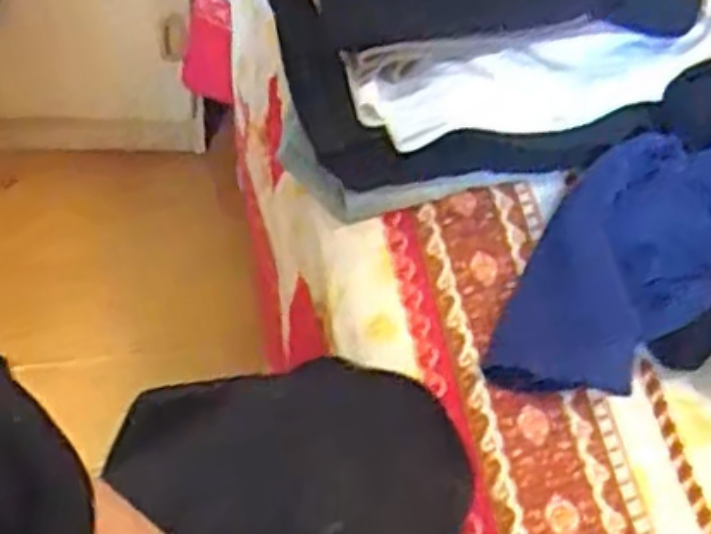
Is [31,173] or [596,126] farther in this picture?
[31,173]

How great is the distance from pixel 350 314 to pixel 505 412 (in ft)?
0.441

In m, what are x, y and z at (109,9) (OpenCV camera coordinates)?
(-0.297, -0.311, 1.228)

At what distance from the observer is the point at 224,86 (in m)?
1.254

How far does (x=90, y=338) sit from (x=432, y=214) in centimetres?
91.9

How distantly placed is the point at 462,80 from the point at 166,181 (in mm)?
792

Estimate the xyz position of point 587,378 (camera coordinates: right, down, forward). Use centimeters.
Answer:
(15.5, 7.4, 66.6)

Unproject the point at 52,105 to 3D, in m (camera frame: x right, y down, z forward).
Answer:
(-0.405, -0.215, 1.361)

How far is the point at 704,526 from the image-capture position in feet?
2.053

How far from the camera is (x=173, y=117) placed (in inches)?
54.32

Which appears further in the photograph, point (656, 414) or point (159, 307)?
point (159, 307)

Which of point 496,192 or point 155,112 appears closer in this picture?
point 496,192

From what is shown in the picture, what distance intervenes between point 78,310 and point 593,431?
1.045 m

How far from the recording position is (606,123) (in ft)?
2.380

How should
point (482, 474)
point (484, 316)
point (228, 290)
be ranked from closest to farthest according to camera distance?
point (482, 474) → point (484, 316) → point (228, 290)

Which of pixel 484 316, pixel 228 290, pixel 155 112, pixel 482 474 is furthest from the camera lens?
pixel 228 290

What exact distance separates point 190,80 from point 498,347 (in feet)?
2.408

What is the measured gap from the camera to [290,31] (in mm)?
999

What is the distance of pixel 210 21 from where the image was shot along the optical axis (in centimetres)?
119.6

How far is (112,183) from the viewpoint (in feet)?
4.725

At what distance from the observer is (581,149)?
0.730 meters

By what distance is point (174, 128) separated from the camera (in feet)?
4.565

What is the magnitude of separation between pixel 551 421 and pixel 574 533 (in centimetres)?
7.5
